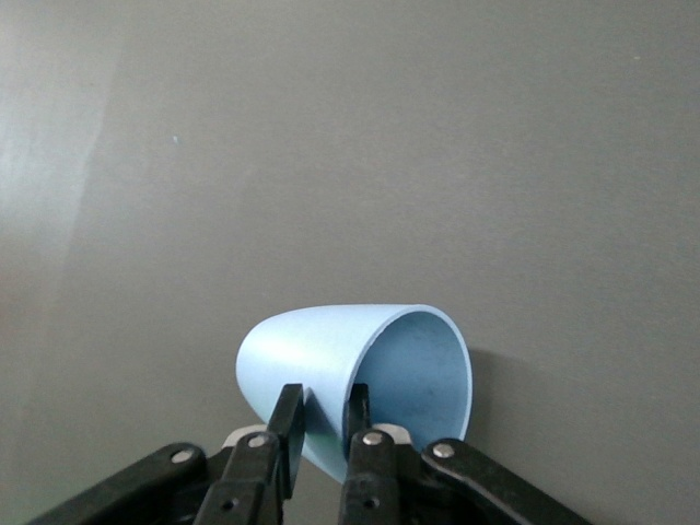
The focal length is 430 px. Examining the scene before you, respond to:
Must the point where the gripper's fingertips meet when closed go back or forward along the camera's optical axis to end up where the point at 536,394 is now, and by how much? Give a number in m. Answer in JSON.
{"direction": "forward", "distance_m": 0.034}

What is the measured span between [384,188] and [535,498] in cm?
19.4

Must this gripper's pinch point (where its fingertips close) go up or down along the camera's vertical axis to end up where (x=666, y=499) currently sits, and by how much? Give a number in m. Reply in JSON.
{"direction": "down", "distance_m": 0.031}

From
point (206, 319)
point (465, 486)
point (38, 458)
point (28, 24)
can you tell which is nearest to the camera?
point (465, 486)

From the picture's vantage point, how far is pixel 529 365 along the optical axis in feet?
0.66

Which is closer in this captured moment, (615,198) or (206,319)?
(615,198)

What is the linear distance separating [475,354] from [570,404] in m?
0.05

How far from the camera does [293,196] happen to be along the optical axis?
294 millimetres

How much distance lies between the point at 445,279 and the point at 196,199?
8.79 inches

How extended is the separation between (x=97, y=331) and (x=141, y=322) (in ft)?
0.22

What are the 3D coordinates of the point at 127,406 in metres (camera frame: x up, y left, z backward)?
(-0.117, 0.190, -0.354)

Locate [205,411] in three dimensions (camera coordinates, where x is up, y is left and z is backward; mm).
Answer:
(-105, 108, -307)

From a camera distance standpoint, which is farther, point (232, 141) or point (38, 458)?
point (38, 458)

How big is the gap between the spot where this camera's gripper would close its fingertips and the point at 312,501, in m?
0.12

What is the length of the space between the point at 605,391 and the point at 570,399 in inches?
0.59

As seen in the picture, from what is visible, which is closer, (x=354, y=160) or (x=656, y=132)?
(x=656, y=132)

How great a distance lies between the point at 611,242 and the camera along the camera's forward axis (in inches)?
7.57

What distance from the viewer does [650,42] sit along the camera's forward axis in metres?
0.20

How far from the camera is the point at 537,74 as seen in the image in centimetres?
22.1

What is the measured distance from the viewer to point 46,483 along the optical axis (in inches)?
15.75

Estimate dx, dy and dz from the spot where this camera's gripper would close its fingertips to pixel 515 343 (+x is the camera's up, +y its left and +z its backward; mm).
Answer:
(25, -90, -42)

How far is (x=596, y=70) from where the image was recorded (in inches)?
8.13

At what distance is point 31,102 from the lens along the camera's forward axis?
549mm

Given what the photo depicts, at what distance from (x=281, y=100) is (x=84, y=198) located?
26.8cm

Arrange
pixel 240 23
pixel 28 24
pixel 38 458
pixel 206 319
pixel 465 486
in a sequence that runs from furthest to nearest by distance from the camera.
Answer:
pixel 28 24 > pixel 38 458 > pixel 240 23 > pixel 206 319 > pixel 465 486

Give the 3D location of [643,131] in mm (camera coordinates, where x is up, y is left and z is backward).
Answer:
(62, -133, -192)

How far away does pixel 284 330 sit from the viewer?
186 millimetres
